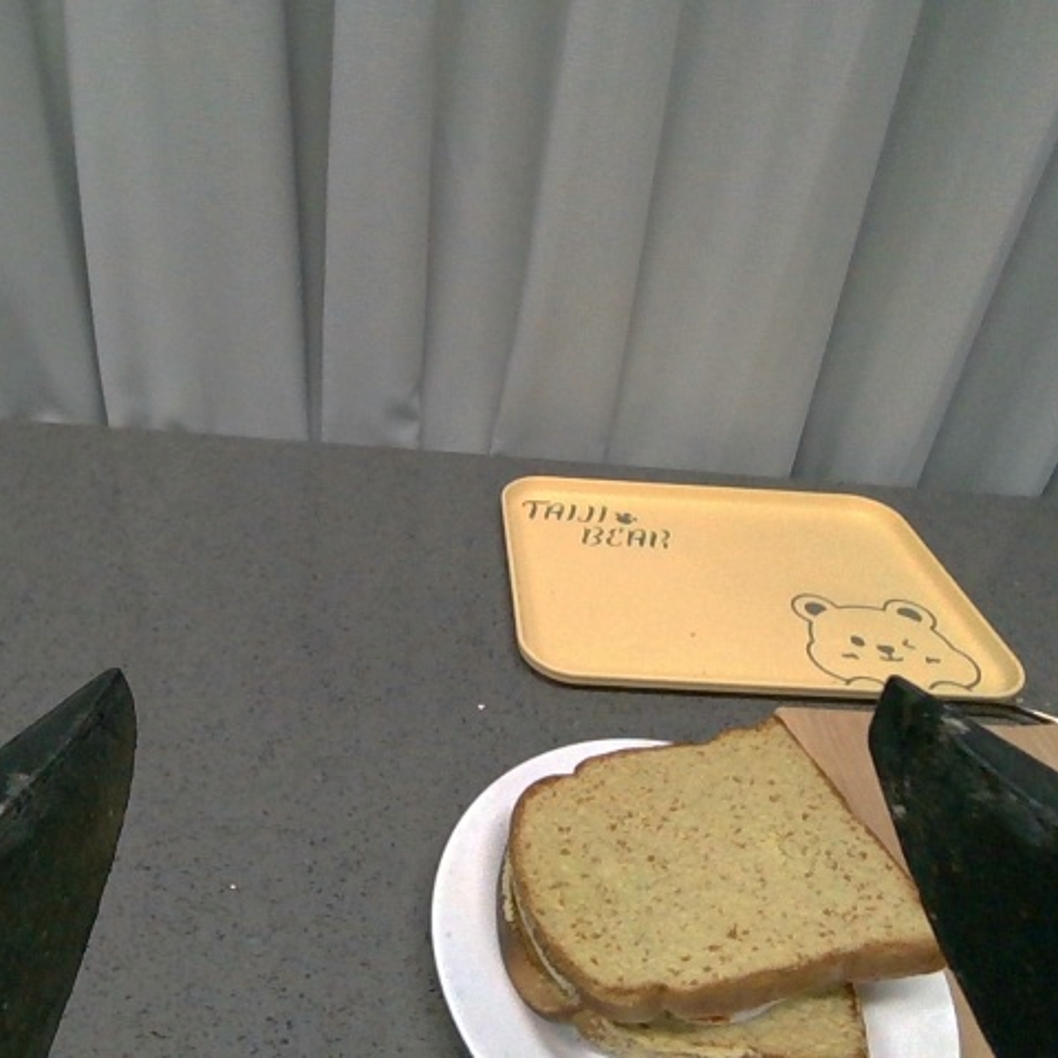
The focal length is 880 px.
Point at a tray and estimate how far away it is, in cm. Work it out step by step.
Pixel: (649, 585)
Opposite edges: (509, 577), (974, 604)
Span in the image = sqrt((974 - 509)^2 + (604 - 577)^2) = 466 px
True span ≈ 31.4 cm
Distance = focal length * true span / span in the image = 880 * 31.4 / 466 = 59.3 cm
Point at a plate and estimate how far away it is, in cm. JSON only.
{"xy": [483, 1001], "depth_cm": 32.4}
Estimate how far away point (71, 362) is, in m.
0.735
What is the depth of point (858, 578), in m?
0.625
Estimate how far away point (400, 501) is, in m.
0.678
